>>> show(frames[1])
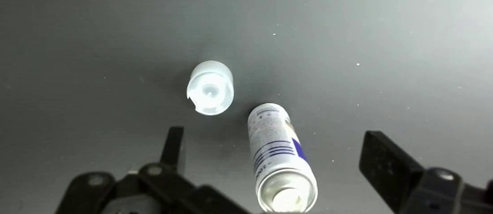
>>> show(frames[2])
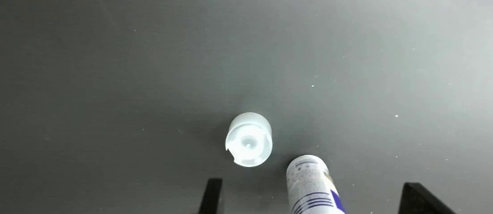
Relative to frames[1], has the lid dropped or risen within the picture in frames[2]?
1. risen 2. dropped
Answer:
2. dropped
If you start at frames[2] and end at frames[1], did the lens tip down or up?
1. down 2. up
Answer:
1. down
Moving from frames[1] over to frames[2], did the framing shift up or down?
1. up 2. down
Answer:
1. up
